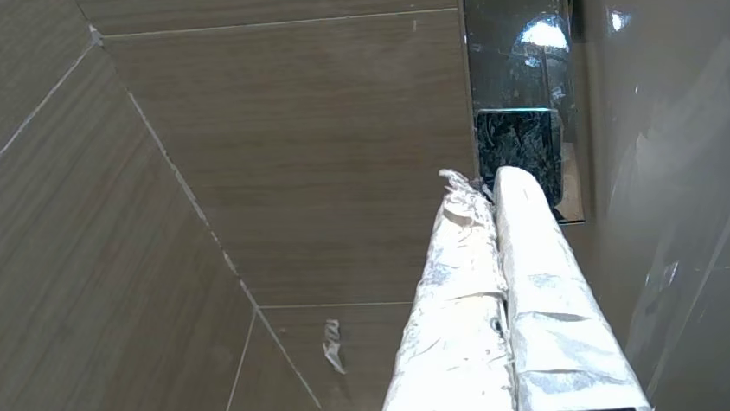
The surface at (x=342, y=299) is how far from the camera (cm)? 58.5 centimetres
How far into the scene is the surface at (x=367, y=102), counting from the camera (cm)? 40.8 centimetres
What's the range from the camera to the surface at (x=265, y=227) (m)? 0.507 metres
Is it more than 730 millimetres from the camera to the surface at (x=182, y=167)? Nope
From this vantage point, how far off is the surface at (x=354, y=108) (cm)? 41.2 centimetres
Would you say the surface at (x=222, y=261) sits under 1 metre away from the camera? Yep
